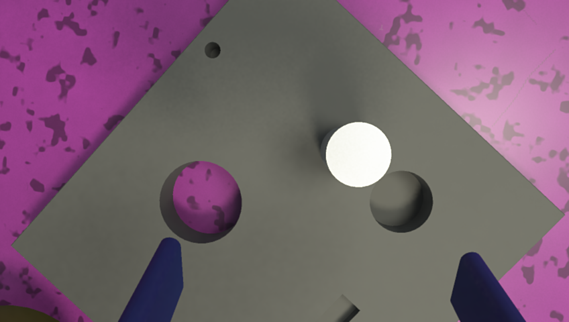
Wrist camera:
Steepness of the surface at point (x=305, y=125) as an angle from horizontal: 0 degrees
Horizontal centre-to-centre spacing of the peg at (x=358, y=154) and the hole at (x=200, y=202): 7.7 cm
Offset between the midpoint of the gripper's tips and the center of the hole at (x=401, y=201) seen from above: 4.5 cm
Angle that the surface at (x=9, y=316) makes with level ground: 90 degrees
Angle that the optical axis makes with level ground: 86 degrees
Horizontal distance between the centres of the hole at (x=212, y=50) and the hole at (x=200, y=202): 7.6 cm
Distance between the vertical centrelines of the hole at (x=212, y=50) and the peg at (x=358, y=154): 8.2 cm
